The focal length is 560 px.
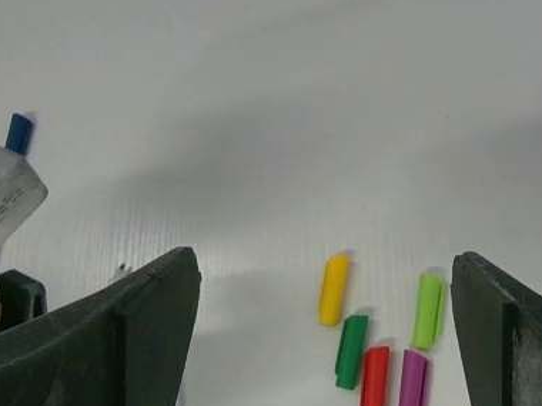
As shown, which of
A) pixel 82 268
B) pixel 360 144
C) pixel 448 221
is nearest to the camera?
pixel 448 221

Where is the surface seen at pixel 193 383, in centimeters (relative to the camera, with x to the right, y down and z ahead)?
(-4.6, 10.8, 34.6)

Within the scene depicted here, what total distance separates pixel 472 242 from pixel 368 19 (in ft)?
0.58

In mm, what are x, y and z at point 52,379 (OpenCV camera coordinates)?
(-29, 24, 80)

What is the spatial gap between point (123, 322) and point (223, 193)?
0.28 meters

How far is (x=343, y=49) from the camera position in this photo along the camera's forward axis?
1.276 feet

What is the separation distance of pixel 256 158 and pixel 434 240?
0.432 feet

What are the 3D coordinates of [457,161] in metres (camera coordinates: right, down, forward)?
(0.115, -0.026, 0.336)

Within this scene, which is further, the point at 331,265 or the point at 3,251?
the point at 3,251

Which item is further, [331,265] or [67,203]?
[67,203]

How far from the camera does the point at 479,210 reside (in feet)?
1.06

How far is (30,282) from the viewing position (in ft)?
0.91

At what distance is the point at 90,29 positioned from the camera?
0.47 meters

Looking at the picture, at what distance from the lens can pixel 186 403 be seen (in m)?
0.34

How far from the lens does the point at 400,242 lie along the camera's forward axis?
33.2cm

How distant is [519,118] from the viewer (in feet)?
1.09

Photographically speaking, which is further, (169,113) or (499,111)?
(169,113)

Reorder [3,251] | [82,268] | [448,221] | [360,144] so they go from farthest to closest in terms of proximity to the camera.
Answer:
1. [3,251]
2. [82,268]
3. [360,144]
4. [448,221]

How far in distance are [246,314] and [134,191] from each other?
0.404 ft

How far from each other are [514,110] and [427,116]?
54 millimetres

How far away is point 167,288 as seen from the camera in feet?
0.43

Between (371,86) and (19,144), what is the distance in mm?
269

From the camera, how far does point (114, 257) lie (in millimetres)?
393
